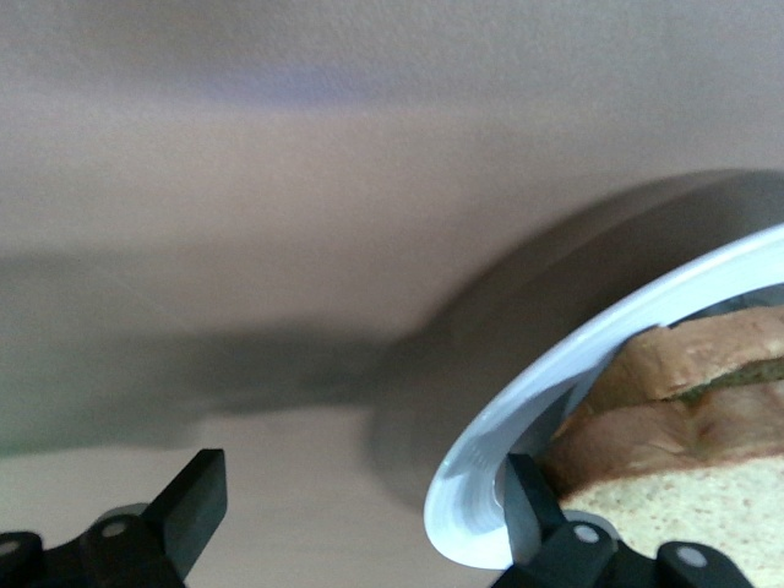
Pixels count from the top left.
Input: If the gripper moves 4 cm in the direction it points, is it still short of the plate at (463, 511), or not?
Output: No.
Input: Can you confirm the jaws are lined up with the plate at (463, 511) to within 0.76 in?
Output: No.
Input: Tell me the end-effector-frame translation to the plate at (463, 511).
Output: Right: 3.7 cm, down: 2.5 cm, forward: 2.3 cm.
